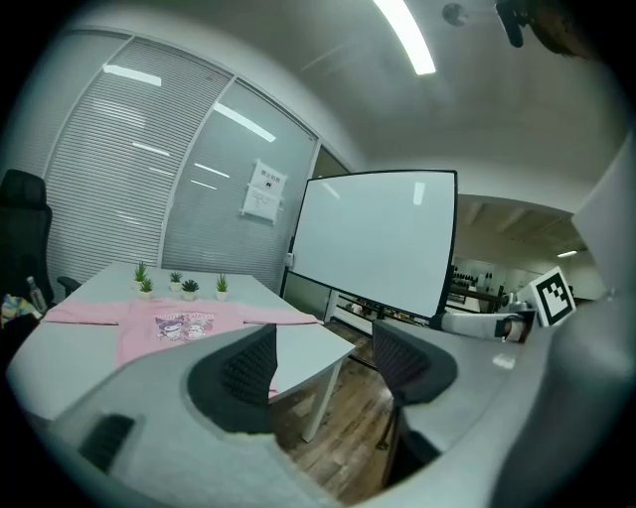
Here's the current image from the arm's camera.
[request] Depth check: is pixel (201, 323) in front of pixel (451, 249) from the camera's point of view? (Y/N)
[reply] Y.
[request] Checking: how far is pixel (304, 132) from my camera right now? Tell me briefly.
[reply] Roughly 1.380 metres from the viewpoint.
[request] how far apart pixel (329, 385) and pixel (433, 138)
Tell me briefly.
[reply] Roughly 3.328 metres.
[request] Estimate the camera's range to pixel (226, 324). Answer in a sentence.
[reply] I'd estimate 0.439 metres.
